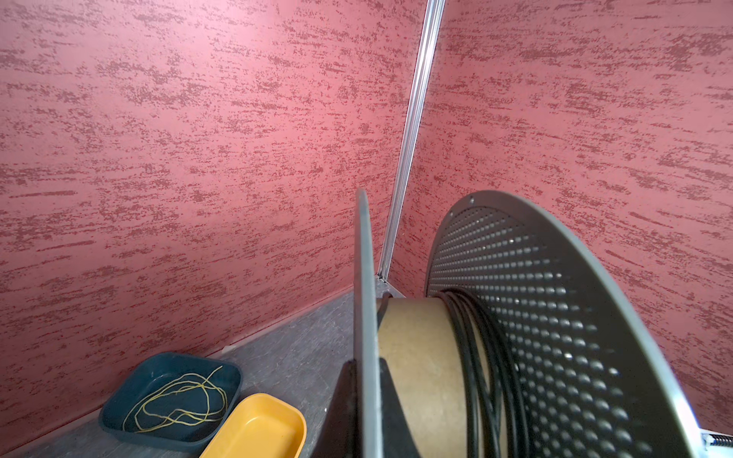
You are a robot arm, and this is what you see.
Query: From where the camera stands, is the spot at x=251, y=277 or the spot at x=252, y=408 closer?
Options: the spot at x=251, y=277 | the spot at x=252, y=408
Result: the spot at x=252, y=408
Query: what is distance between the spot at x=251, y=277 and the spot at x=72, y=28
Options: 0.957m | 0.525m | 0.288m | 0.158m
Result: 0.525m
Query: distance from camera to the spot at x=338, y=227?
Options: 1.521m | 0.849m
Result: 0.849m
